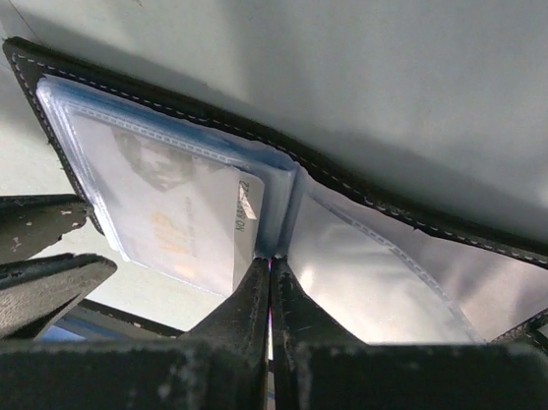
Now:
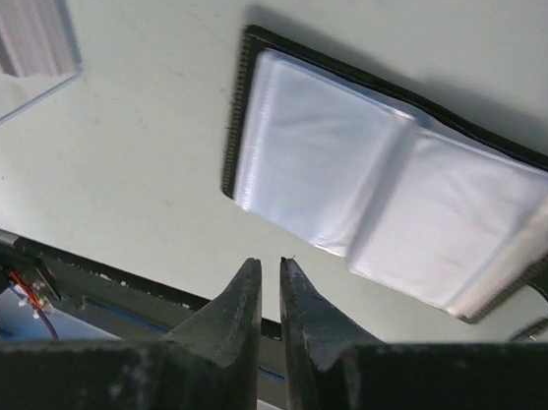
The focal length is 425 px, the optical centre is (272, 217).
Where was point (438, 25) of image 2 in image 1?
[269, 21]
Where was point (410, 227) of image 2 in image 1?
[320, 294]
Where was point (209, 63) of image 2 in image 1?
[8, 92]
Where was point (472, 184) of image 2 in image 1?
[383, 256]
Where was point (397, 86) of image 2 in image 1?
[244, 118]
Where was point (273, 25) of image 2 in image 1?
[48, 38]
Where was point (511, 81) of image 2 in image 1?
[412, 106]
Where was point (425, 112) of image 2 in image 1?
[290, 159]
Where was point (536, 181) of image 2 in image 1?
[476, 257]
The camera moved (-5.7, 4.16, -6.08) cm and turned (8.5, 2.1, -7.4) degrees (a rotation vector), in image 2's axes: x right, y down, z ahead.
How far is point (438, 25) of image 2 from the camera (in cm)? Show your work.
Match in image 1: (269, 21)
Lens distortion: small
Without the rotation = (269, 21) rotated by (-8.5, -2.1, 7.4) degrees = (274, 93)
Parallax in x = 274 − 438 = -164 px
Pixels from centre = 274 − 272 = 2 px
Depth = (focal length × move right − pixels from centre × move ahead) ÷ parallax = (425 × (-5.7) − 2 × (-6.08)) ÷ (-164) = (-2422.5 − (-12.16)) ÷ (-164) = -2410.34 ÷ (-164) = 14.7 cm
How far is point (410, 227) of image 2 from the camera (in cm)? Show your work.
Match in image 1: (320, 294)
Lens distortion: small
Without the rotation = (320, 294) rotated by (-8.5, -2.1, 7.4) degrees = (291, 366)
Parallax in y = 366 − 227 = 139 px
Pixels from centre = 366 − 217 = 149 px
Depth = (focal length × move down − pixels from centre × move ahead) ÷ parallax = (425 × 4.16 − 149 × (-6.08)) ÷ 139 = (1768 − (-905.92)) ÷ 139 = 2673.92 ÷ 139 = 19.2 cm
